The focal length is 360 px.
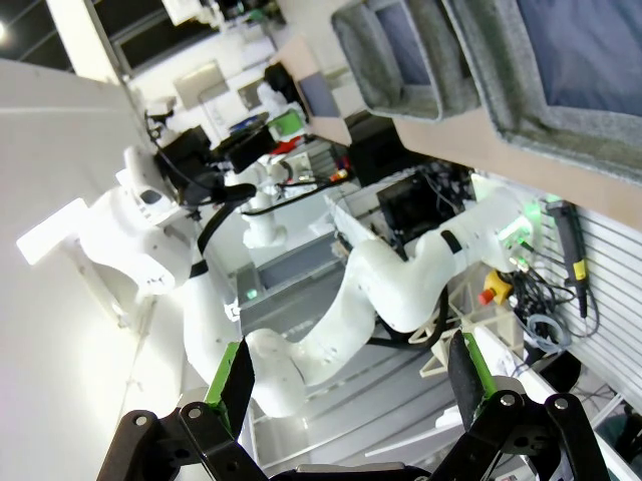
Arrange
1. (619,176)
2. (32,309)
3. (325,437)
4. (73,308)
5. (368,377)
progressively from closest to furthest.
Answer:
(619,176) → (32,309) → (73,308) → (325,437) → (368,377)

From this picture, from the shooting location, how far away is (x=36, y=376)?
1334mm

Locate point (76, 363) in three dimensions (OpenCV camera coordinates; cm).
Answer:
(-136.3, 64.2, 169.0)

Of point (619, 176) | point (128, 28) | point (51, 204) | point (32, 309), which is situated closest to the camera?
point (619, 176)

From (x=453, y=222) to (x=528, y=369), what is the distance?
0.438m

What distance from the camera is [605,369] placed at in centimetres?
61.9

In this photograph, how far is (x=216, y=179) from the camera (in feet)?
1.428

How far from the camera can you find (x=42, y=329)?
154.4cm

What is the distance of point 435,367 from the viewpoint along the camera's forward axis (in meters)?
2.402

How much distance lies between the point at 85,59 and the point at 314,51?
4913 mm

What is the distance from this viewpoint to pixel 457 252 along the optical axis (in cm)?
72.4

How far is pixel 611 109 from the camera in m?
0.267

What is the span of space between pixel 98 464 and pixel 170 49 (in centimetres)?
559.1

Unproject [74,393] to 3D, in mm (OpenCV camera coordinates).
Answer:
(-1294, 764, 1543)

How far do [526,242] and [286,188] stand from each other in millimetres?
1472

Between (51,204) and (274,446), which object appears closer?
(51,204)

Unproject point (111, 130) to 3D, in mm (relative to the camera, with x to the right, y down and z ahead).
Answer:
(-2527, -1446, 3849)

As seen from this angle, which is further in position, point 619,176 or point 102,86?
point 102,86

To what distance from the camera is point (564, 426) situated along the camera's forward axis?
3.06 inches

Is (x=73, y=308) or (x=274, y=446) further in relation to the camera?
(x=274, y=446)

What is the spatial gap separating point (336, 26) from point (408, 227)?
236.7 cm

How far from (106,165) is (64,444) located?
2.933 meters

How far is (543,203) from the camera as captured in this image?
0.641m
